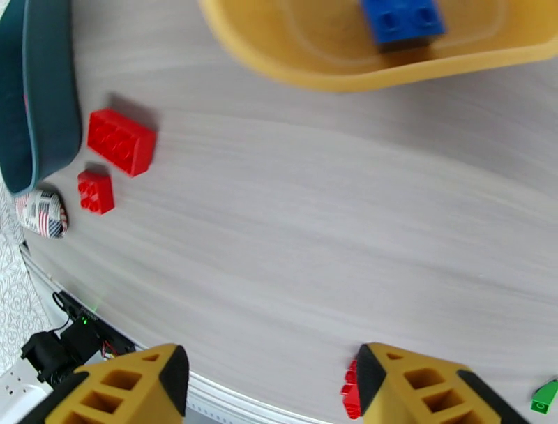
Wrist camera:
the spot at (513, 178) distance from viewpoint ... 12.3 centimetres
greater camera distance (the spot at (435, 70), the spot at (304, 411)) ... the spot at (304, 411)
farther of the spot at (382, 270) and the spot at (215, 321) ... the spot at (215, 321)
